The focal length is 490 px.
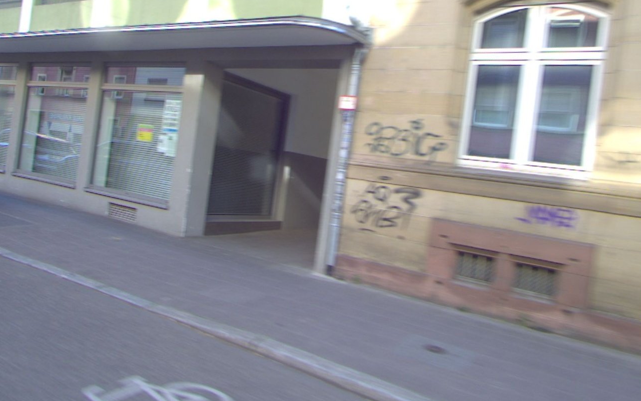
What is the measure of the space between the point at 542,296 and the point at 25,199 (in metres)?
10.7

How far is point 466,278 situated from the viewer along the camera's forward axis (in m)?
6.36

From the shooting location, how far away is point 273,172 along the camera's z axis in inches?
450

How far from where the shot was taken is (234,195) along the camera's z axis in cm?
1491

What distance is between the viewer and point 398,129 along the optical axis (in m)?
6.81

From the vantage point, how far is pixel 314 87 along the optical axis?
11.8 metres

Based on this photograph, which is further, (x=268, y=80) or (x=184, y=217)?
(x=268, y=80)

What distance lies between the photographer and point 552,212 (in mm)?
5738

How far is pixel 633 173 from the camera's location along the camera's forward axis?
5399 millimetres

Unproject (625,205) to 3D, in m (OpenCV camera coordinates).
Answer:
(3.31, 0.04, 5.37)

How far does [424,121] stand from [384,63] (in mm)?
1044

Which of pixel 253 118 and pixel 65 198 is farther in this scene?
pixel 253 118

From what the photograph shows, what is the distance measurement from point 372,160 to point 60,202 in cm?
739

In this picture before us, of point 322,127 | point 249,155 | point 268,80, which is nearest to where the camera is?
point 268,80

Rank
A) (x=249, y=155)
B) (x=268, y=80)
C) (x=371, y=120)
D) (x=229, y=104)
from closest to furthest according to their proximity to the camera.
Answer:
(x=371, y=120), (x=268, y=80), (x=229, y=104), (x=249, y=155)

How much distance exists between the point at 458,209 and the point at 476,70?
6.18 ft

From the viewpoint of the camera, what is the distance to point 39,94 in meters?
12.1

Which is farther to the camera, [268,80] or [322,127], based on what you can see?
[322,127]

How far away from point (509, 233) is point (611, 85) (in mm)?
2000

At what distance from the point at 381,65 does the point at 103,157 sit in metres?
6.68

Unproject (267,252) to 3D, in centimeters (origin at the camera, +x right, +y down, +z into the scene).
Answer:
(-89, 84, 844)

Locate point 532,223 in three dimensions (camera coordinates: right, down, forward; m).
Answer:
(2.50, 0.25, 5.84)

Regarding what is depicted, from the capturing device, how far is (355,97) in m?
7.06
